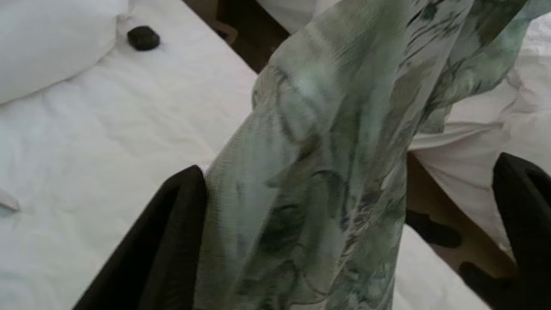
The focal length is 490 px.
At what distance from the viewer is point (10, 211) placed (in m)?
0.677

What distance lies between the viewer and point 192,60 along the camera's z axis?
99.5 cm

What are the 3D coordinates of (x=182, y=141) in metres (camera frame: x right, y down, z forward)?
(-0.153, -0.020, 0.820)

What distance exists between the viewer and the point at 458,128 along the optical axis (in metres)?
1.133

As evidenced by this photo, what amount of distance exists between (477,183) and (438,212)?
1.328ft

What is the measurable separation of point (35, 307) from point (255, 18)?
1407 mm

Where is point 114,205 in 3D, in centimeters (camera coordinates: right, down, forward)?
(-23.1, 7.4, 70.8)

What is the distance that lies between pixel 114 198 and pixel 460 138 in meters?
0.827

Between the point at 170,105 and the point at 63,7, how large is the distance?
8.65 inches

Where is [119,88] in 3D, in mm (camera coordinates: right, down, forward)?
(-274, -115, 887)

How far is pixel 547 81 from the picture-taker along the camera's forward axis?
39.51 inches

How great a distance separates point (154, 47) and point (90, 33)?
15.5 cm

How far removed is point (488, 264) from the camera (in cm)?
143.7

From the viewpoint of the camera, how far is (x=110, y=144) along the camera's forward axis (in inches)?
31.15

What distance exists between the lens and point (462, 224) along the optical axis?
1.518 m

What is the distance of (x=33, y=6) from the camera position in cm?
76.4

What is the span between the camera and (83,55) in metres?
0.872

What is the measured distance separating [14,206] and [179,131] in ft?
0.902
